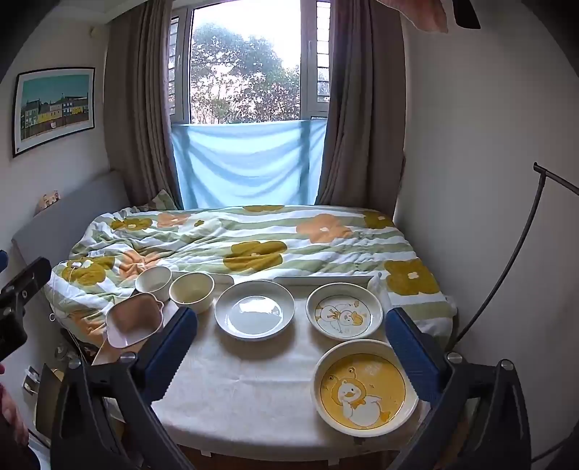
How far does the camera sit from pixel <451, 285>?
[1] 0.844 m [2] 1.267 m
[1]
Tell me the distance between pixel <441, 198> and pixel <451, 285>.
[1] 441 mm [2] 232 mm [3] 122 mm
[1]
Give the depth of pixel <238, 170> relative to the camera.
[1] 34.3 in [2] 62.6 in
[2]
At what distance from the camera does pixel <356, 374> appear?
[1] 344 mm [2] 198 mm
[1]
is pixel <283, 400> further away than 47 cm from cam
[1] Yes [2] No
[2]
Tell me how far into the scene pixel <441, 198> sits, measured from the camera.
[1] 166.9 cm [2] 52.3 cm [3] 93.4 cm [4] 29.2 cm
[3]
